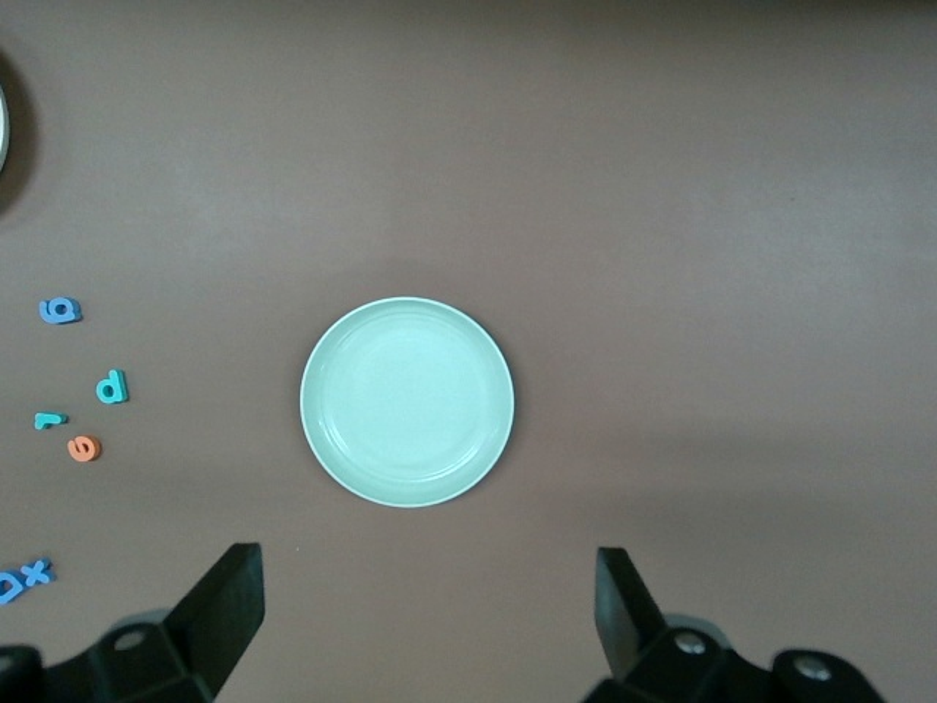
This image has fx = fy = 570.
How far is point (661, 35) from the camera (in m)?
0.516
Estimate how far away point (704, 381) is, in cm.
54.6
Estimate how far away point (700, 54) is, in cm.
51.7
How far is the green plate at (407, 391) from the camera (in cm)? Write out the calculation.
Physical span ~ 19.8 cm
Opposite edges: (300, 402), (513, 402)
Apparent span = 513 - 300 = 213 px
Depth = focal length * physical span / apparent span = 570 * 19.8 / 213 = 53.0 cm
